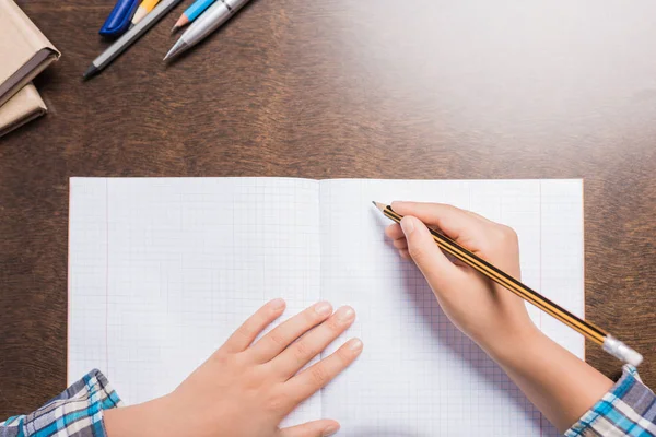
Report the depth value at the point at 414,162. Tell me briefly.
It's roughly 49.6 cm from the lens.
How far off is the blank notebook page at 182,272 from whoever took this picture? Tell me briefly.
50.2 cm, roughly.
Which one is more in the foreground, the point at 554,51 or the yellow pencil at 527,294? Tell me briefly.
That's the yellow pencil at 527,294.
Give me the depth of the point at 266,222. Tell me briefly.
Close to 49.7 cm.
How much distance separates the camera from the point at 210,352? Tell me briefly.
Close to 49.8 cm.
